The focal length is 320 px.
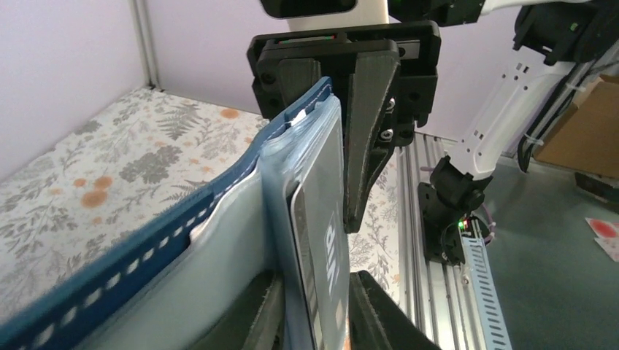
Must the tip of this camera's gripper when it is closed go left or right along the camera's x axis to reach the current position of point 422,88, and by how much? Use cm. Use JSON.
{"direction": "right", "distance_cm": 5.9}

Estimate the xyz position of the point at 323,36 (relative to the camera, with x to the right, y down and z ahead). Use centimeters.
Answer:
(0.7, -7.2, 16.6)

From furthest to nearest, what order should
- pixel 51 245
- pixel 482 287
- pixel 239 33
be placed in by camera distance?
pixel 239 33 > pixel 482 287 > pixel 51 245

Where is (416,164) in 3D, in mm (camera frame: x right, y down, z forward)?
(253, -23, 756)

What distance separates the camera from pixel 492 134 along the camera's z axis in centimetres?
45.9

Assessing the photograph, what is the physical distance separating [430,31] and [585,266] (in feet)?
2.237

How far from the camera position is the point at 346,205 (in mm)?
129

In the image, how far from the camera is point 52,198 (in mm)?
535

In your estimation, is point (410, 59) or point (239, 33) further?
point (239, 33)

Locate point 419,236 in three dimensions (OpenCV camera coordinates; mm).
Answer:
(205, 118, 595)

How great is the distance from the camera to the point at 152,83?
888mm

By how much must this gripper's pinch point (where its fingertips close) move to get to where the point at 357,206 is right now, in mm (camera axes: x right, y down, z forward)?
(18, -21, 37)

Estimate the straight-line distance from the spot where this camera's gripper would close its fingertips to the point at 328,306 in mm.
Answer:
14

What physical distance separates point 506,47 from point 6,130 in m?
0.985

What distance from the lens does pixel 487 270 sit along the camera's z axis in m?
0.555

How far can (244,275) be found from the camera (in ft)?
0.230

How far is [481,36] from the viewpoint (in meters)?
0.684

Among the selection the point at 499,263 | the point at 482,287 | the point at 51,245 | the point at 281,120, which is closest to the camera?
the point at 281,120

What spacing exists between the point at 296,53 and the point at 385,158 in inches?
2.90

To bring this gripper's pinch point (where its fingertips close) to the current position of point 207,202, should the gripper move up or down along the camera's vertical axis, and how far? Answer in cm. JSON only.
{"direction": "up", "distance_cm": 2.9}

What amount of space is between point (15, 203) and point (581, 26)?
83.4cm

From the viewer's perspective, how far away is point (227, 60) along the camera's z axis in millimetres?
818

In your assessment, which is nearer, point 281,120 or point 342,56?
point 281,120

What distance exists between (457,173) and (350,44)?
0.432m

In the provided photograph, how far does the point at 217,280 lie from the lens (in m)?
0.061

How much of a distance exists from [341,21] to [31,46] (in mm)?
643

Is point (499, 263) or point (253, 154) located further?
point (499, 263)
